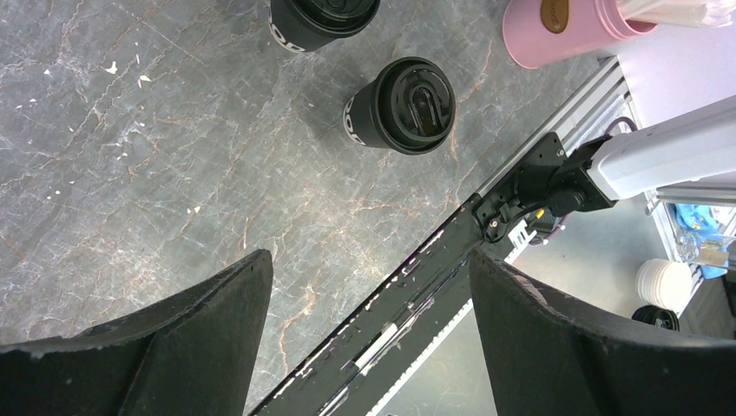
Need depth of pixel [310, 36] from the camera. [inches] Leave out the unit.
12.9
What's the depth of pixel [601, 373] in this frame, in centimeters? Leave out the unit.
6.3
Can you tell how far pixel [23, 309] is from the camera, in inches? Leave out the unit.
12.6
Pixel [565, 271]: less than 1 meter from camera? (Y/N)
Y
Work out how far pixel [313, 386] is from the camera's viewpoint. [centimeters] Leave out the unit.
44.6
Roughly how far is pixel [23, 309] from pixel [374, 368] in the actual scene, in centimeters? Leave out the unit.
36.1
